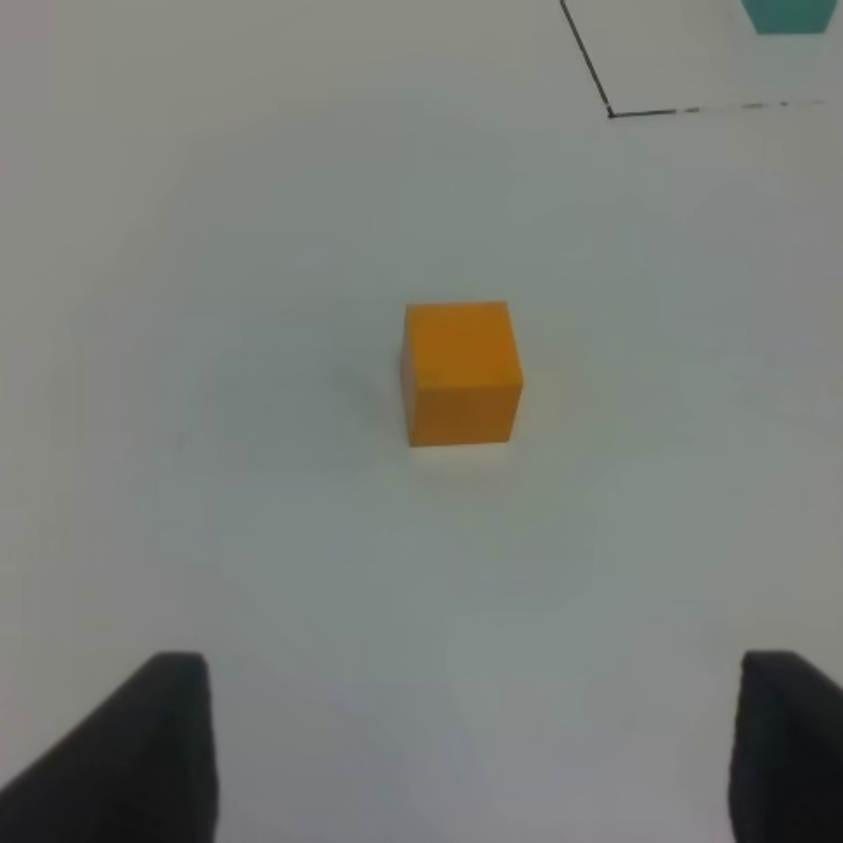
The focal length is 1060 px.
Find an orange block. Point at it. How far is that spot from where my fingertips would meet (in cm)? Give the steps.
Where the fingertips would meet: at (485, 687), depth: about 12.4 cm
Orange block: at (464, 378), depth: about 38.5 cm
Ahead = object depth - fingertip depth = 38.5 - 12.4 = 26.1 cm
Right of the fingertips: about 0.0 cm
Down from the fingertips: about -4.8 cm
Distance = sqrt(ahead^2 + right^2 + down^2) = sqrt(26.1^2 + 0.0^2 + (-4.8)^2) = 26.5 cm
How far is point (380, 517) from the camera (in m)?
0.40
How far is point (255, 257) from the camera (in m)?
0.47
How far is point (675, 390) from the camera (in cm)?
44.3
